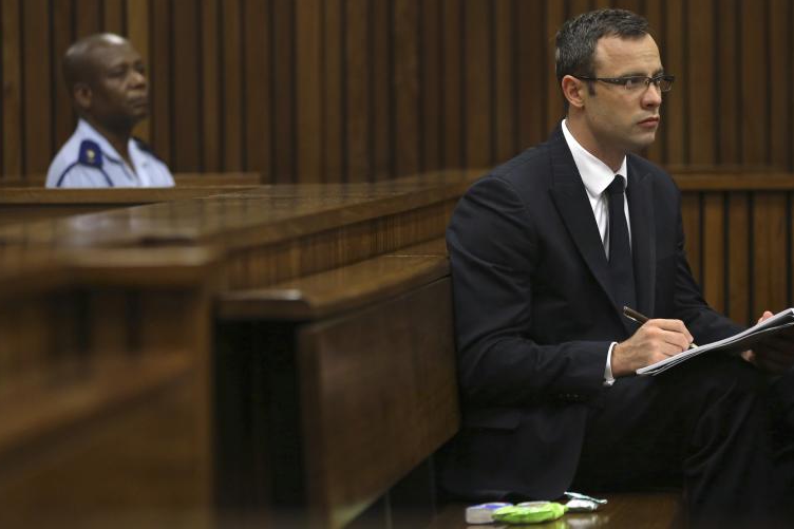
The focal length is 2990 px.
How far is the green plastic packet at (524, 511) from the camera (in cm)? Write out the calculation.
Edges: (492, 516), (566, 509)
Physical size ≈ 13.7 cm
Apparent size = √((566 − 492)² + (516 − 509)²) = 74 px
Distance = focal length × physical size ÷ apparent size = 2990 × 13.7 ÷ 74 = 553.6 cm
